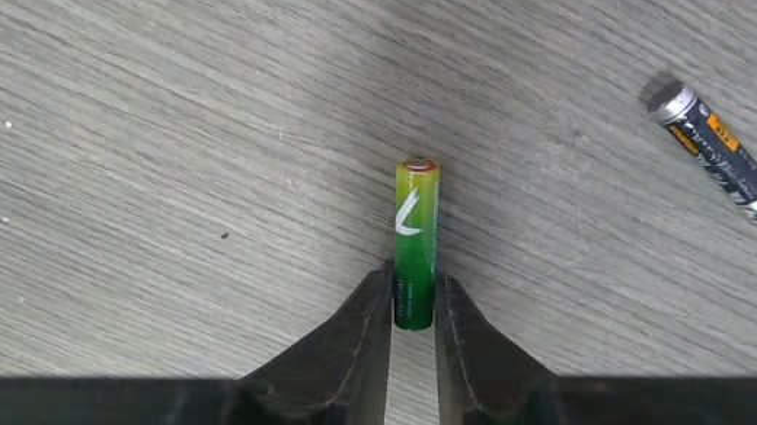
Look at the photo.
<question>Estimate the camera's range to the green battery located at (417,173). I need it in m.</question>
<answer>0.132</answer>
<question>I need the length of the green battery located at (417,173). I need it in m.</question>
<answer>0.044</answer>
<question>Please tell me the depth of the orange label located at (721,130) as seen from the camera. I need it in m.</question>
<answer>0.127</answer>
